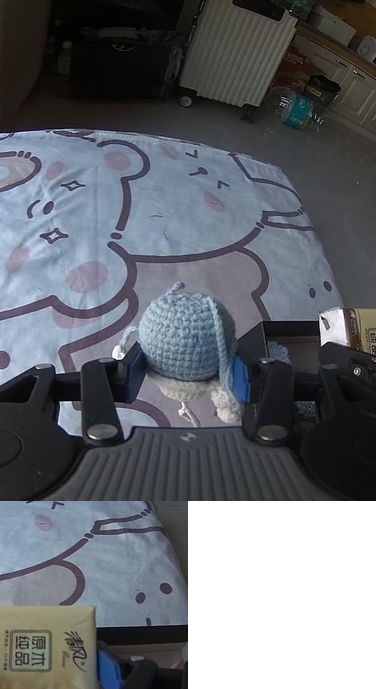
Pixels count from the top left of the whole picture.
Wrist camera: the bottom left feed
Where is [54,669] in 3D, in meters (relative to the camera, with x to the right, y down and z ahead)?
(-0.018, 0.036, 0.121)

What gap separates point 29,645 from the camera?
123 millimetres

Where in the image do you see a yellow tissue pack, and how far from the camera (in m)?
(33,651), 0.122 m

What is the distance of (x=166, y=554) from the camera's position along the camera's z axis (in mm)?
415

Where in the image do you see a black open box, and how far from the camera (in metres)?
(150, 632), 0.273 metres

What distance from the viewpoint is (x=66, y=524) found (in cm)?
43.9

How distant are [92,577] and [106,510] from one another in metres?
0.154

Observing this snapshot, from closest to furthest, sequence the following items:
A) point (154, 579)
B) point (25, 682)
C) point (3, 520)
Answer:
point (25, 682) < point (154, 579) < point (3, 520)

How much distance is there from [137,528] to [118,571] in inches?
4.17

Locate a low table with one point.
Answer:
(182, 584)

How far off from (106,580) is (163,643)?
12.6 cm

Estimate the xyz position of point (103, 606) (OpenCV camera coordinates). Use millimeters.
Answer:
(13, 15, 351)

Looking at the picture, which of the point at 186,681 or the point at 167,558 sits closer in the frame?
the point at 186,681

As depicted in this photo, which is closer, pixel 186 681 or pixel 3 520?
pixel 186 681

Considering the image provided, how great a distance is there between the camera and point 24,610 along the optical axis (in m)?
0.128

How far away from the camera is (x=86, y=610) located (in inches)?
5.22

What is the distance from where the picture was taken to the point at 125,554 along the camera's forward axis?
40.4 cm

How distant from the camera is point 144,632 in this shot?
0.893 feet

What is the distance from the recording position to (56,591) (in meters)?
0.359

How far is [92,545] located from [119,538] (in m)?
0.048
